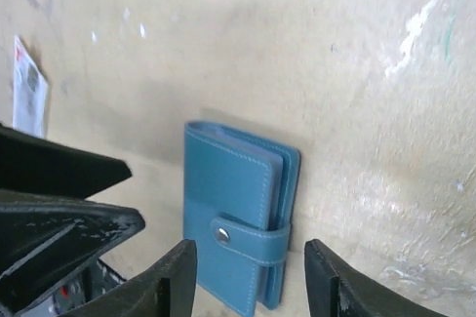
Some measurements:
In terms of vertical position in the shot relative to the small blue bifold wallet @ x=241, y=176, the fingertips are further down.
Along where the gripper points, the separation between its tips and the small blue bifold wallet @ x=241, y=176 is 5.8 centimeters.
